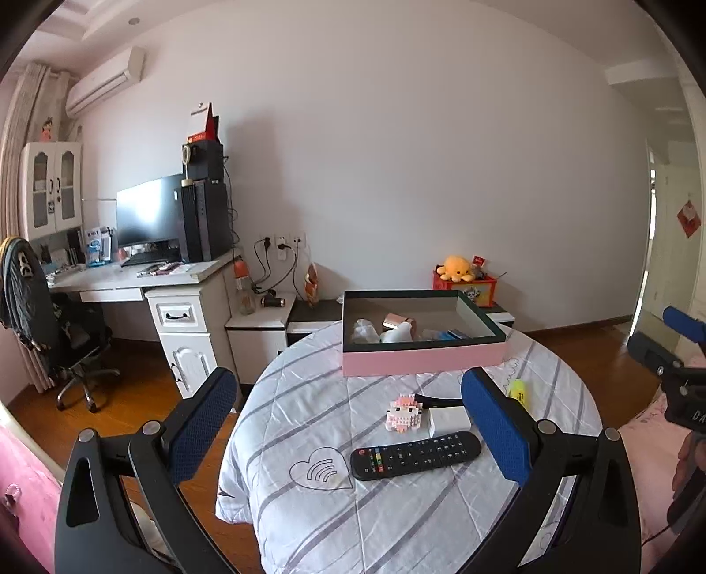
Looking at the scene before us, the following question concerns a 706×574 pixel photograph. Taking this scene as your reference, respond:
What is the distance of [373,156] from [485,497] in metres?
1.477

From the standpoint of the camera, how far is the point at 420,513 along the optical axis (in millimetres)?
189

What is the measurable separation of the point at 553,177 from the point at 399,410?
1.958 metres

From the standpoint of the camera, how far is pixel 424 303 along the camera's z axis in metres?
0.632

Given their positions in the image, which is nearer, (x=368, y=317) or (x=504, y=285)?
(x=368, y=317)

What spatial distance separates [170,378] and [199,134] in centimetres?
142.4

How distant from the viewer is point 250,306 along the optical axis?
1.296m

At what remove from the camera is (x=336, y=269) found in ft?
5.019

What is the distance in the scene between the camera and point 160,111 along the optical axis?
115.2 centimetres

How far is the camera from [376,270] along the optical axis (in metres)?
1.538

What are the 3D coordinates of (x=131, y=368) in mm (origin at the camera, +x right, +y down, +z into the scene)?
(-1519, 552, 1421)

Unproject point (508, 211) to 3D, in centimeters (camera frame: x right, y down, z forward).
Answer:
(102.0, -50.0, 144.2)

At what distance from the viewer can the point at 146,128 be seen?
1.178 m

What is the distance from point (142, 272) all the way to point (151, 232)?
1.252ft

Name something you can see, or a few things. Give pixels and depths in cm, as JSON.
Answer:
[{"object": "remote", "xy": [414, 455], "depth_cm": 25.4}, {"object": "pink box", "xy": [423, 360], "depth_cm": 41.2}, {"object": "round table", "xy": [308, 507], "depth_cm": 20.3}, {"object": "copper can", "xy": [399, 321], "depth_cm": 49.9}]

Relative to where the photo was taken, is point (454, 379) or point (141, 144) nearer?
point (454, 379)

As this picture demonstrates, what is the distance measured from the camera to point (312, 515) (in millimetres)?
194

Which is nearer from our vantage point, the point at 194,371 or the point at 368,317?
the point at 368,317
